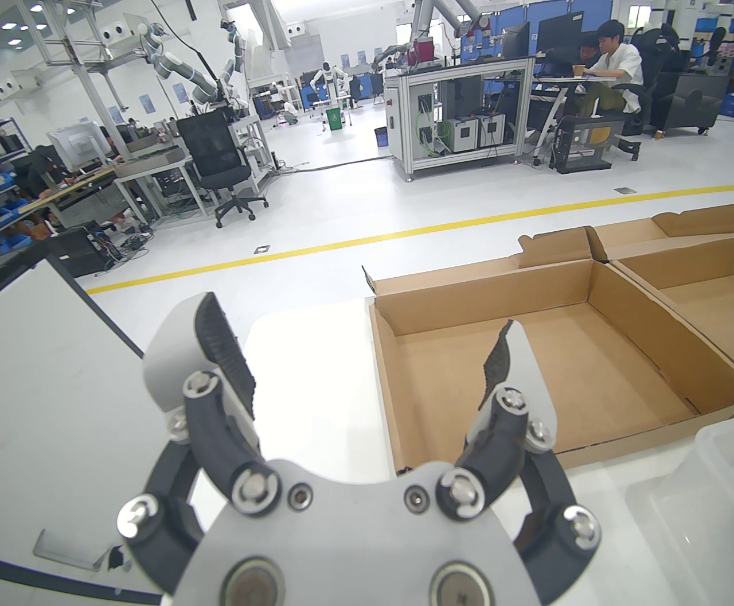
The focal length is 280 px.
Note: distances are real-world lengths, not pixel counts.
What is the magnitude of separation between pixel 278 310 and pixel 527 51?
134.55 inches

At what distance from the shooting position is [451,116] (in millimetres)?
2871

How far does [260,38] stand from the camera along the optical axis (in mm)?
4390

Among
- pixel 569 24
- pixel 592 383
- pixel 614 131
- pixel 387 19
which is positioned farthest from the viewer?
pixel 387 19

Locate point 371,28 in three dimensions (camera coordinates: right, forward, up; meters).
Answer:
(0.226, 4.396, 4.750)

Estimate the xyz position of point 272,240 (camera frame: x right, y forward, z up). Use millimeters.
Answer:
(-761, 2423, 592)

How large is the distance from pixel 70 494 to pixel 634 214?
9.511ft

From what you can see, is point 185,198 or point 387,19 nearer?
point 185,198

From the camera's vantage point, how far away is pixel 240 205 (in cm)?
299.4

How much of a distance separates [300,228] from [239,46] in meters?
2.85

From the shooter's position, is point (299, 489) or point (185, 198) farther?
point (185, 198)

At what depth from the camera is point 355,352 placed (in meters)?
0.41

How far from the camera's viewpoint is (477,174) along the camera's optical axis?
8.920 ft

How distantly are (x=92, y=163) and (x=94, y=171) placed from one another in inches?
4.78

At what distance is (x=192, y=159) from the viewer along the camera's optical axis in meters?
2.77

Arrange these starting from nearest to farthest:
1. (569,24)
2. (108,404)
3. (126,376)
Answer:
(108,404) → (126,376) → (569,24)

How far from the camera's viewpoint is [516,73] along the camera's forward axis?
2.56 m

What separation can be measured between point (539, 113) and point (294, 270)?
9.538ft

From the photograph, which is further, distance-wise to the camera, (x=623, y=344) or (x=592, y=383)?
(x=623, y=344)

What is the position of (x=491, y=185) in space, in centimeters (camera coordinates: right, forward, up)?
(123.2, 249.2, 113.2)

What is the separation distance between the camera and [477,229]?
197.3 centimetres

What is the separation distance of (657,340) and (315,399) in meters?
0.41

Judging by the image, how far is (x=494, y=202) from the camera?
7.318ft
